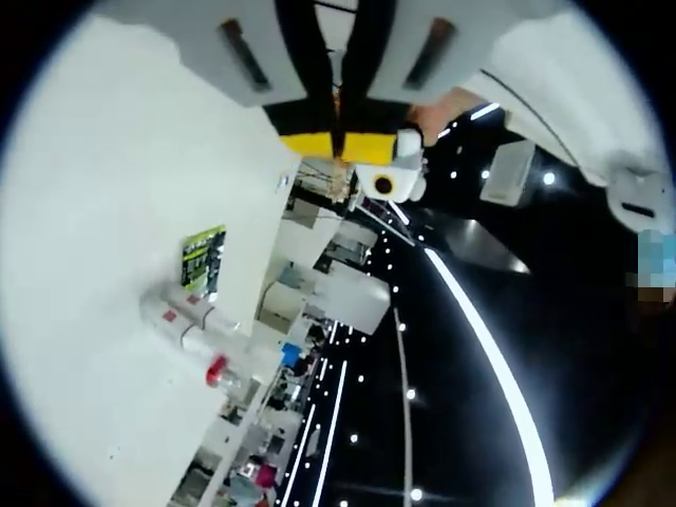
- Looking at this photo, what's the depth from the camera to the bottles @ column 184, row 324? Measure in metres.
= 0.19
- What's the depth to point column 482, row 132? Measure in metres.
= 3.26
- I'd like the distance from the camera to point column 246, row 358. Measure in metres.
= 0.24
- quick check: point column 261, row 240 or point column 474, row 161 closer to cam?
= point column 261, row 240
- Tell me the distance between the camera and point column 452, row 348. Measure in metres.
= 2.60
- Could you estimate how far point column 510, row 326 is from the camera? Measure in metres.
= 1.81
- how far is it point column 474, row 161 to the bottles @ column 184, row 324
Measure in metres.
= 4.68
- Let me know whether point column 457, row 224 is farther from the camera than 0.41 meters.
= Yep.
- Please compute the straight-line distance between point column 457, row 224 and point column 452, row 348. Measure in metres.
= 2.45
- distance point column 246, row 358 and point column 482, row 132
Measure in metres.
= 5.07
